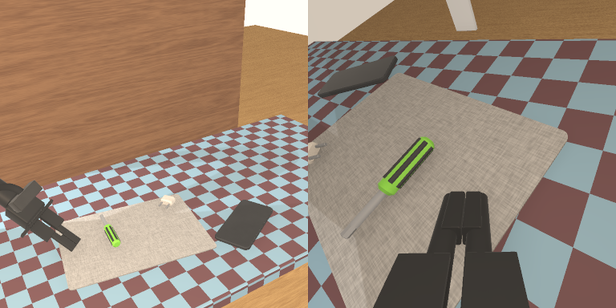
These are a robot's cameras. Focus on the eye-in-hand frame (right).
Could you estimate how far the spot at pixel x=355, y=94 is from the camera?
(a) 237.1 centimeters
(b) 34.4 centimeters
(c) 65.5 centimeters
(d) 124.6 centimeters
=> (b)
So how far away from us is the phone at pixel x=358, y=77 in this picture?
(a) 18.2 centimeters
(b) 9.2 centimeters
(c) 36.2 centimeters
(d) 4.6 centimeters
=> (c)
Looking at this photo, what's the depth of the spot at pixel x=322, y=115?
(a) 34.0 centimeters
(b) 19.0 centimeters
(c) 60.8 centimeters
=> (a)
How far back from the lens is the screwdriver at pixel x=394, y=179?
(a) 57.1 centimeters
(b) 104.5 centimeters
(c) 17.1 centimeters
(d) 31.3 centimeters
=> (c)
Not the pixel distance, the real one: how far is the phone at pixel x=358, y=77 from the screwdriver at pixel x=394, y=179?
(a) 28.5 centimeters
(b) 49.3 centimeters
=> (a)
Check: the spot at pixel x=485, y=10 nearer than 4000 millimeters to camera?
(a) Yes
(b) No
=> (a)
